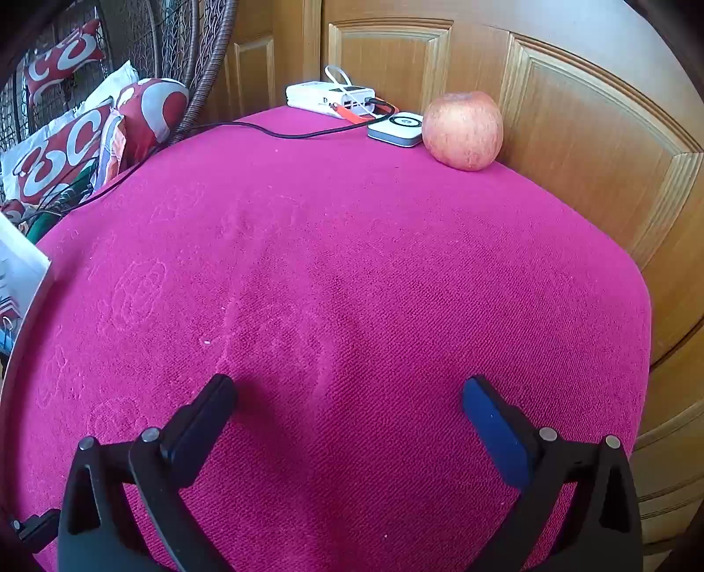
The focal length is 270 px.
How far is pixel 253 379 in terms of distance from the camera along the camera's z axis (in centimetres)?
11.3

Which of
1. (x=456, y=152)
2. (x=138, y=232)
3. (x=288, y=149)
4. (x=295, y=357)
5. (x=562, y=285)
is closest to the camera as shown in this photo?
(x=295, y=357)

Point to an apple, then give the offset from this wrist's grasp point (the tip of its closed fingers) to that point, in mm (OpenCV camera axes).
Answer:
[463,130], offset (98, -181, 58)

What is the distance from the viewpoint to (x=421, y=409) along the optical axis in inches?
4.20

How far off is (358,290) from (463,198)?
0.131 meters

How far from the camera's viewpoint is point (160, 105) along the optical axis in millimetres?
254

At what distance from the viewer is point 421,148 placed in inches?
10.07

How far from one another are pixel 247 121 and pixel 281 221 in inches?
11.22

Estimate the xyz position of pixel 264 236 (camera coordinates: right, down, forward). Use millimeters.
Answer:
(-56, -40, 169)

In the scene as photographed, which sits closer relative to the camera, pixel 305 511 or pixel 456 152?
pixel 305 511

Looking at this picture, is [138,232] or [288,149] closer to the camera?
[138,232]

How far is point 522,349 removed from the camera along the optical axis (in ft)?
0.397

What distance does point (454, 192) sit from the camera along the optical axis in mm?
204

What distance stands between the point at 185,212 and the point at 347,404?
0.200 meters

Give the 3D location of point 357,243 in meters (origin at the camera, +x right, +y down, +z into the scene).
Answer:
(0.005, -0.033, 0.165)

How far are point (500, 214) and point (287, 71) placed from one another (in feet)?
1.611

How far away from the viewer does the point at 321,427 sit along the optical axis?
102 mm

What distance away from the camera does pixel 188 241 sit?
0.554 ft
